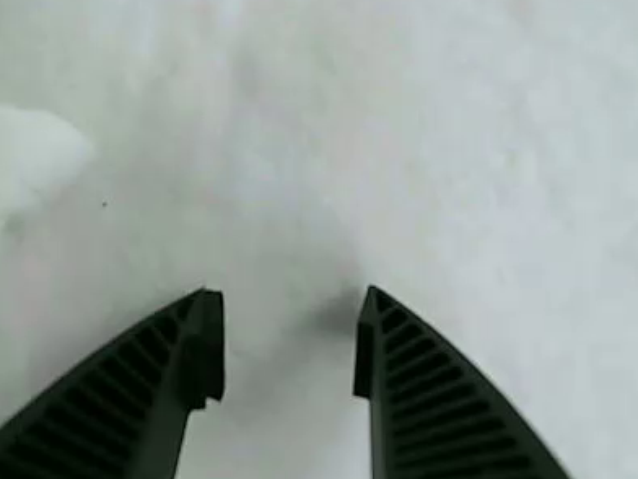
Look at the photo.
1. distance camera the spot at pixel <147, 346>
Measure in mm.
Its depth is about 115 mm.
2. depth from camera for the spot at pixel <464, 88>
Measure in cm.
Maybe 12.6 cm.
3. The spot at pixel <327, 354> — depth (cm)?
Close to 13.4 cm.
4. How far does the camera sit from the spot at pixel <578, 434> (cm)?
That's 13.4 cm.
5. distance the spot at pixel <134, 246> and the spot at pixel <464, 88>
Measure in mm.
About 64 mm apart.
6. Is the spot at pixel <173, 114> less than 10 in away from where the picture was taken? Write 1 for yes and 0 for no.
1
